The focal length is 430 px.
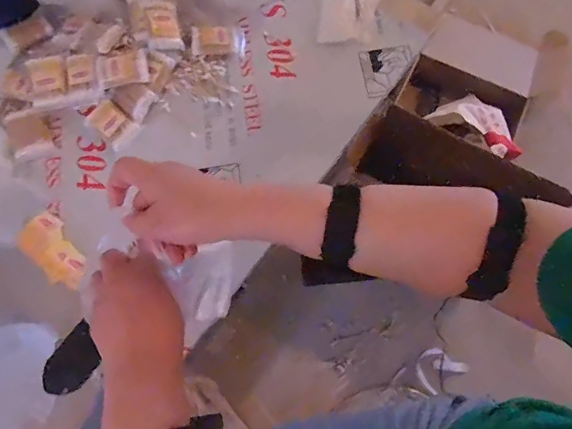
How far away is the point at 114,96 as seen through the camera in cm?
66.5

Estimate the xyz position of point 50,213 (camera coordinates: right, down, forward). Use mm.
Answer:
(-347, -2, 637)

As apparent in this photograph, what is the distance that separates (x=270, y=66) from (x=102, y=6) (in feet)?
0.94

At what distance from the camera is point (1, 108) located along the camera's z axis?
26.72 inches

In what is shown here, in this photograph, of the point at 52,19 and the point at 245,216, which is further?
the point at 52,19

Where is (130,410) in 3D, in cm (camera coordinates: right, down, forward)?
(-11.5, 14.6, 32.1)

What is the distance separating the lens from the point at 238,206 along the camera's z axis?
35.8cm

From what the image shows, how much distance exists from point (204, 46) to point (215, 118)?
12.3 centimetres

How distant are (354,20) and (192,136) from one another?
0.34 metres

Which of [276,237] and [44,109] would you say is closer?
[276,237]

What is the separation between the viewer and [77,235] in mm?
628

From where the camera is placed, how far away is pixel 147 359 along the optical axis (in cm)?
34.8

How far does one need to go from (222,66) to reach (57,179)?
1.031ft

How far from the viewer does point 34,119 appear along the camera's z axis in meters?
0.67

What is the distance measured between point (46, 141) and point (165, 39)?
0.801 feet

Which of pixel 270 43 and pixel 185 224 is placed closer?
pixel 185 224

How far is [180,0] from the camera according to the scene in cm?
73.1

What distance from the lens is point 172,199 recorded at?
35.7cm

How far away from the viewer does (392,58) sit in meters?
0.70

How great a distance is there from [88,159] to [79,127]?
0.171 ft

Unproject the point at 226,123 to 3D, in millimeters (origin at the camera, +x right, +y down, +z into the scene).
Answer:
(-96, -148, 689)
